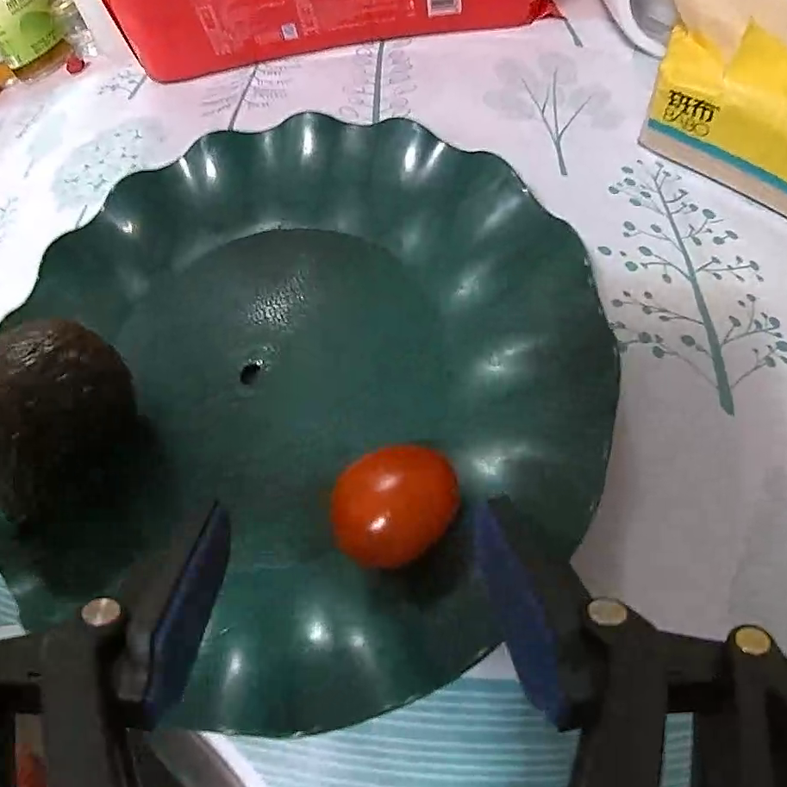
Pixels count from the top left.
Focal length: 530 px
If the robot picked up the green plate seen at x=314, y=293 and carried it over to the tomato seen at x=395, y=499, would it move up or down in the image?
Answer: Down
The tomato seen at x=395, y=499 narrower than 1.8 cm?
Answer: Nope
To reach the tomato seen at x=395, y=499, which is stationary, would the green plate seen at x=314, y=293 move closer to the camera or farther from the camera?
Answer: Closer
